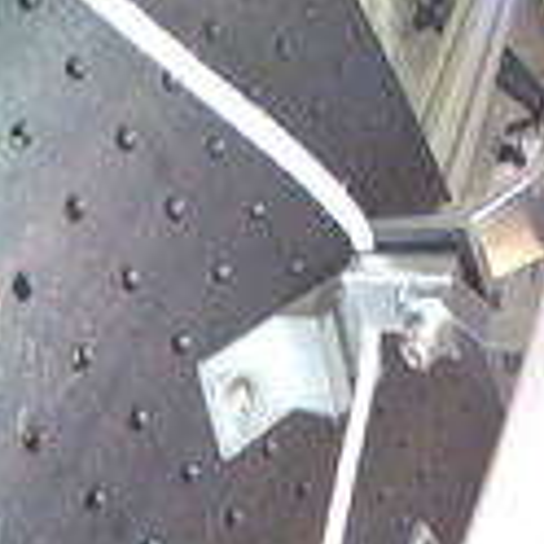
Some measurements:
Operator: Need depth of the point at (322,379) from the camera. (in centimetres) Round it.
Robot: 16 centimetres
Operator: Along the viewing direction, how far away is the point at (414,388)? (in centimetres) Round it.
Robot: 24 centimetres
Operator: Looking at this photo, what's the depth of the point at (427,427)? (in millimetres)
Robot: 242 millimetres
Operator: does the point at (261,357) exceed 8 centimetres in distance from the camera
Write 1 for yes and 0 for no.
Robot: 1
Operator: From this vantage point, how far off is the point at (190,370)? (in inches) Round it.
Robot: 6 inches
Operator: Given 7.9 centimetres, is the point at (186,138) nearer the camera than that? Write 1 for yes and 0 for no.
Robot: 0
